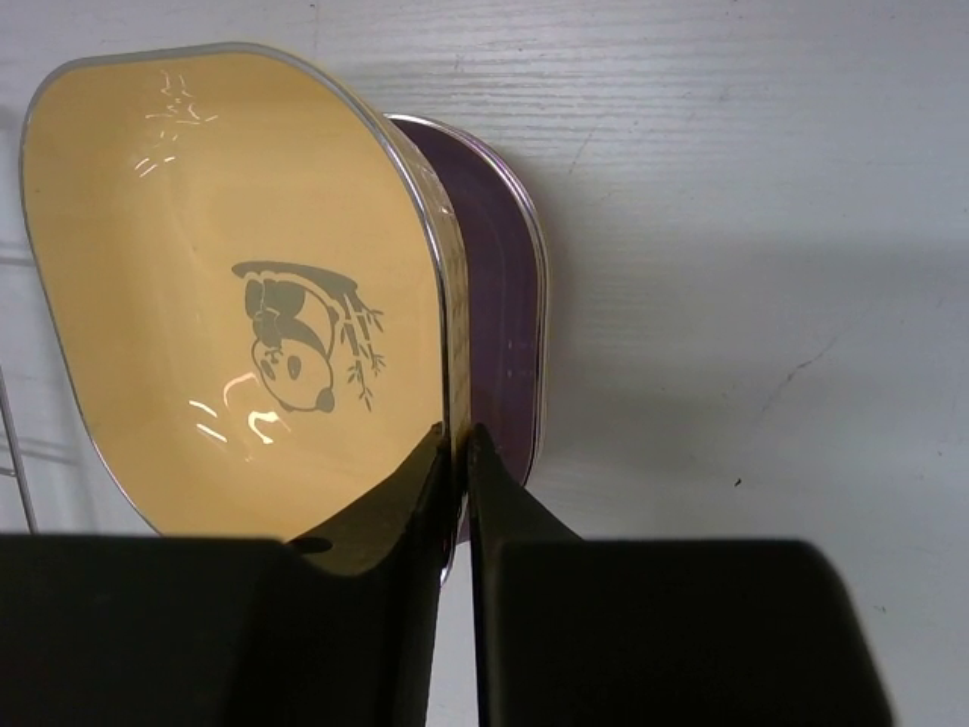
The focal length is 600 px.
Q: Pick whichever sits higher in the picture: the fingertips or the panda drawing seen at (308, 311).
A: The panda drawing seen at (308, 311).
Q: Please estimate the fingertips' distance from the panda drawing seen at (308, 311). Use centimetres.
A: 6 cm.
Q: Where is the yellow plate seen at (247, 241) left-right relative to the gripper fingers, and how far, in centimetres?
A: Left: 6 cm.
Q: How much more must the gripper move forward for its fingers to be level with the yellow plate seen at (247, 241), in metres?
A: 0.06 m.
